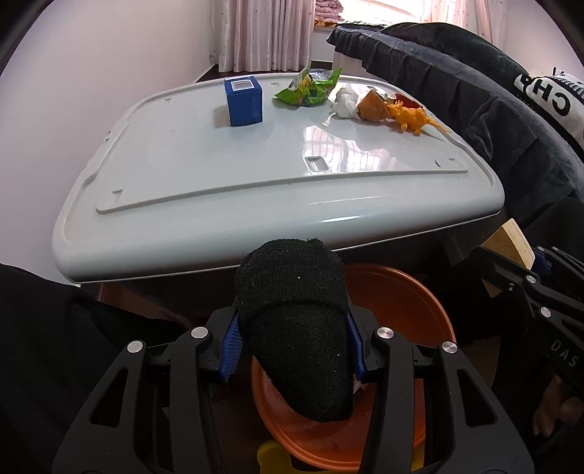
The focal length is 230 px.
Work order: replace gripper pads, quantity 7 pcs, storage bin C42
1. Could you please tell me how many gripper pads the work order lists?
The work order lists 7 pcs of gripper pads.
2. The spot at pixel 269,61 — depth?
About 1474 mm
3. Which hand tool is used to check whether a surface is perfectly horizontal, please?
A spirit level
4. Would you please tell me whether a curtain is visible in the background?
Yes, there is one.
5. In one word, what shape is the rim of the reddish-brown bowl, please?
Round
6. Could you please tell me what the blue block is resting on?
A white tabletop
